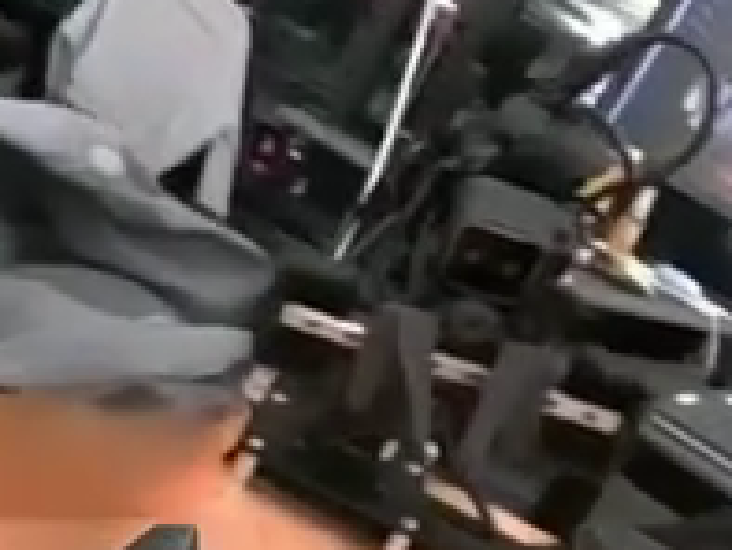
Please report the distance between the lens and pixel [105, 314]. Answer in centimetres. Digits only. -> 53
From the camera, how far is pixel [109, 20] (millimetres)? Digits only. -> 3273
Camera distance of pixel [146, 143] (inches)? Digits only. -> 129
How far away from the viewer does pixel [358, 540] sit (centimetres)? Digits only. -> 75
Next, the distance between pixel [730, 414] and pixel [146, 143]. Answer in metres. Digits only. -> 2.21
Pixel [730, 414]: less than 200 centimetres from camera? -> Yes
